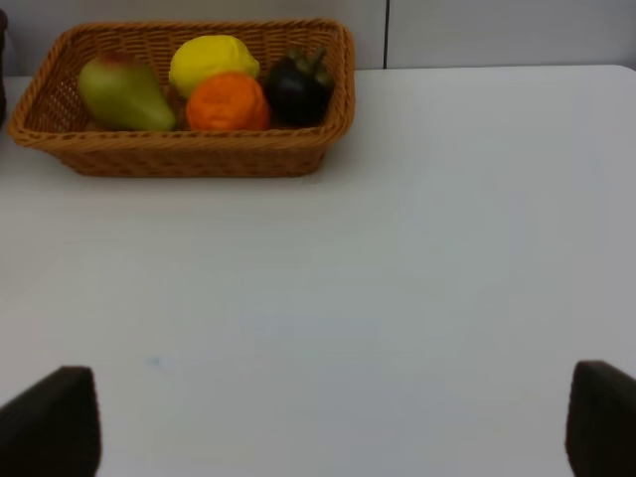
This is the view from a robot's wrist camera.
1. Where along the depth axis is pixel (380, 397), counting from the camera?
41.0 centimeters.
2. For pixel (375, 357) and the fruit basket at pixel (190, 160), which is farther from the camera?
The fruit basket at pixel (190, 160).
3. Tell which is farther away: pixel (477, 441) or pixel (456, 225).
Pixel (456, 225).
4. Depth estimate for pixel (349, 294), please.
47.0 centimeters.
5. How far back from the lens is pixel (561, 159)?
56.1 centimeters.
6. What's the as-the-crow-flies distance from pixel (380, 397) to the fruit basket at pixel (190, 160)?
26.6 centimeters.
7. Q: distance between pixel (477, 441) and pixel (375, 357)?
8.8 centimeters.
